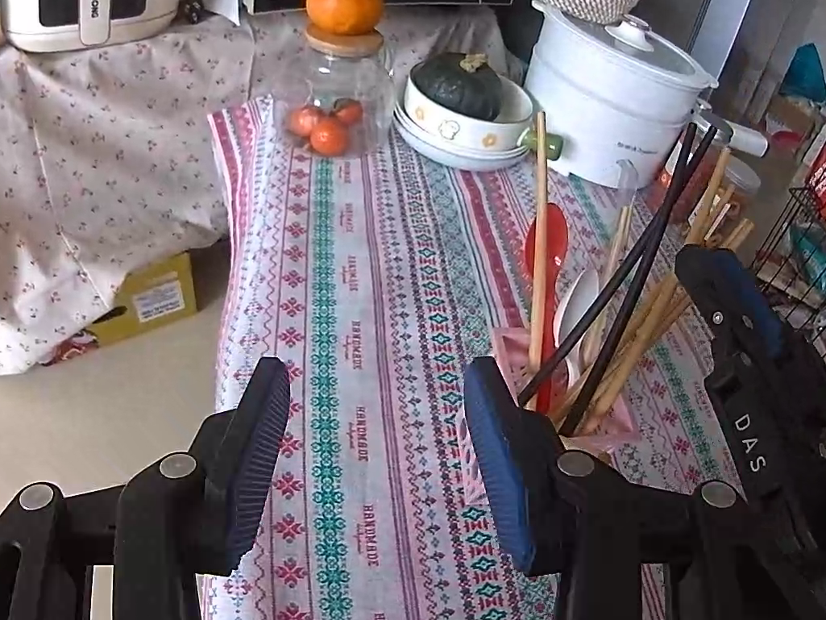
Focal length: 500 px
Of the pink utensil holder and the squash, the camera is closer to the pink utensil holder.
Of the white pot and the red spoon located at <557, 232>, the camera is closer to the red spoon.
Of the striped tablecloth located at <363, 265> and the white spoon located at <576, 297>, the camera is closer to the white spoon.
